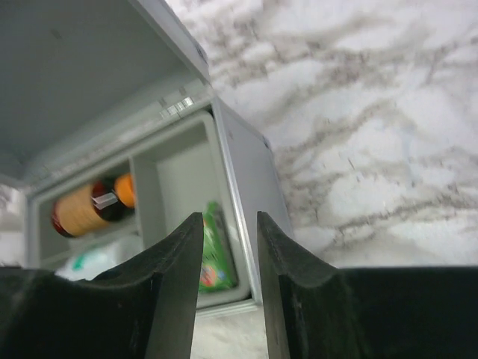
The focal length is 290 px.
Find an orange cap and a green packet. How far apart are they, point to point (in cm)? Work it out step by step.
Orange cap: pixel (123, 183), depth ≈ 26.0 cm
Green packet: pixel (218, 276), depth ≈ 20.3 cm
Offset across the image ≈ 10.9 cm
Depth offset = 26.0 - 20.3 = 5.7 cm
Straight-line distance = √(offset across the image² + depth offset²) = √(10.9² + 5.7²) = 12.3 cm
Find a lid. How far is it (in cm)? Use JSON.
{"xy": [77, 57], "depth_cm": 23.4}
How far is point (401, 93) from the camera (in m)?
0.277
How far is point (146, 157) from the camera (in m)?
0.265
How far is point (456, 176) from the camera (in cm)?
24.6
